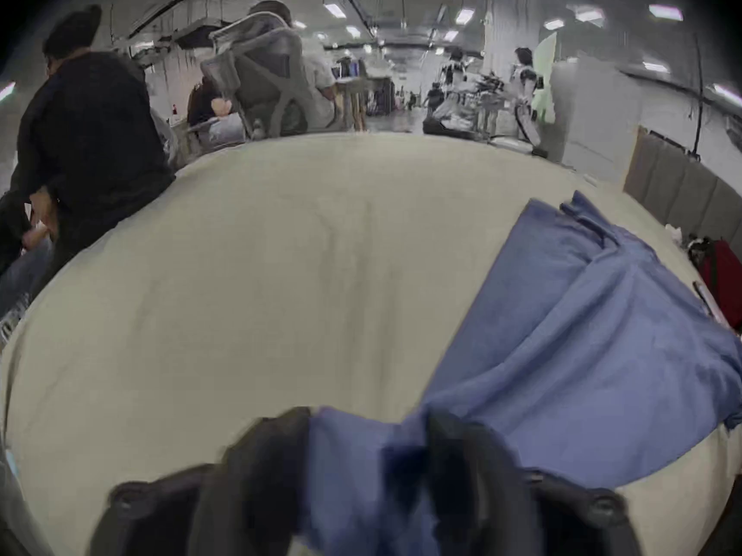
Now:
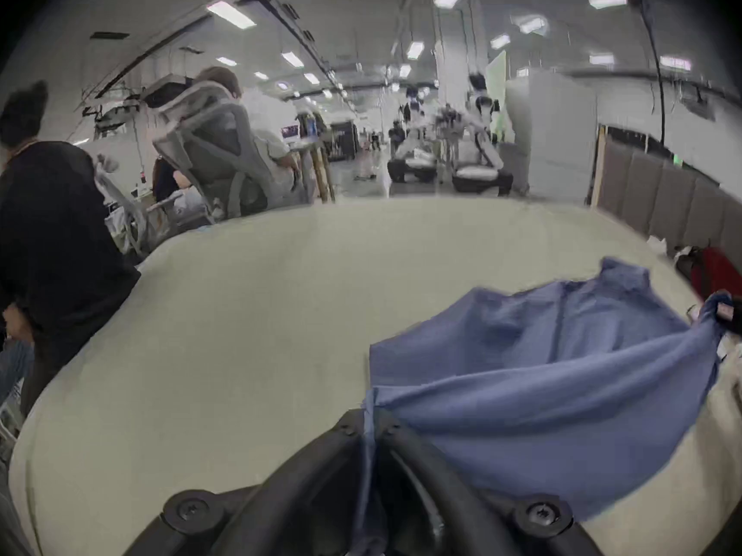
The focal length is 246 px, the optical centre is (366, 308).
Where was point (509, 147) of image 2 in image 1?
[548, 126]
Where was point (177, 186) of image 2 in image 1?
[214, 114]
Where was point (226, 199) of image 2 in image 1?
[268, 121]
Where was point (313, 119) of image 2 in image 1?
[355, 62]
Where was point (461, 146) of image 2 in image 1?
[500, 116]
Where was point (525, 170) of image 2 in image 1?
[560, 150]
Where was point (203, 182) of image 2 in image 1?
[245, 106]
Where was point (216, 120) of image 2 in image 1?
[269, 45]
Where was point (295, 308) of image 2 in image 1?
[345, 175]
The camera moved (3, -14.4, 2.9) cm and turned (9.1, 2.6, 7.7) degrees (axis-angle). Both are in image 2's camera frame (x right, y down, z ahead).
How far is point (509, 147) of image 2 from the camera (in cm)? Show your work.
Match in image 1: (548, 126)
Lens distortion: too large to triangulate
Estimated depth ~ 251.1 cm
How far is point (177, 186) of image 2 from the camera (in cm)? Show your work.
Match in image 1: (214, 114)
Lens distortion: too large to triangulate
Estimated depth ~ 121.8 cm
